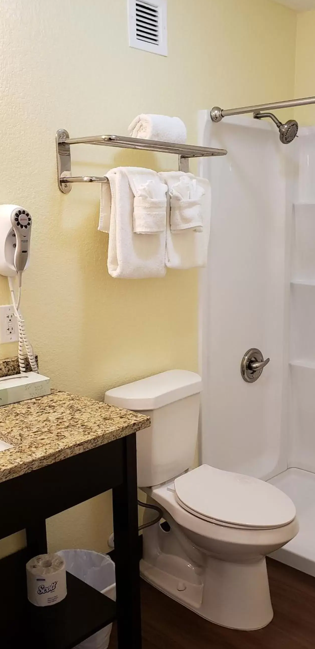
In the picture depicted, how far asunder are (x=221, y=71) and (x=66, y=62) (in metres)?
0.80

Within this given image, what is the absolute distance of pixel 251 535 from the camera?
1.80m

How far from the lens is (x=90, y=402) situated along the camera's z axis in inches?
65.5

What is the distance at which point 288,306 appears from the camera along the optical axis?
2966 mm

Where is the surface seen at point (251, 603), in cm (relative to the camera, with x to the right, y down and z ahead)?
(31, 91, 196)

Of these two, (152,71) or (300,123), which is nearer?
(152,71)

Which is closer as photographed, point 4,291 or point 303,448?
point 4,291

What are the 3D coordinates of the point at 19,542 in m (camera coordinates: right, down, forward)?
(-0.44, 0.69, 1.90)

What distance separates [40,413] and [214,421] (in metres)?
1.19

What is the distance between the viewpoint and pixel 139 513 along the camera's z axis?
93.6 inches

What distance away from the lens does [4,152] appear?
67.8 inches

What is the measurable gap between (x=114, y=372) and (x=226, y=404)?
0.73m

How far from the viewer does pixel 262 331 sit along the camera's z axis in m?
2.84

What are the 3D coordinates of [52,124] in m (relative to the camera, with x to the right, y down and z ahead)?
(-0.32, -0.60, 1.84)

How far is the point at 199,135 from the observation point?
7.76 feet

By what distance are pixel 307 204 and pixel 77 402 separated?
1.73 metres

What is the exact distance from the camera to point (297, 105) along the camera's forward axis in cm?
221

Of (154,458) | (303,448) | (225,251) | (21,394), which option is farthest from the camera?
(303,448)

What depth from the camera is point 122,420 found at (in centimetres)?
152

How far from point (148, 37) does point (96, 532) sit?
69.2 inches

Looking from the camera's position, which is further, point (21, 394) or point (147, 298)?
point (147, 298)

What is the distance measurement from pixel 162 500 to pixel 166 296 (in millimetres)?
762

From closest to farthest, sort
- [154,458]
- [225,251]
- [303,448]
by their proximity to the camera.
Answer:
[154,458] < [225,251] < [303,448]
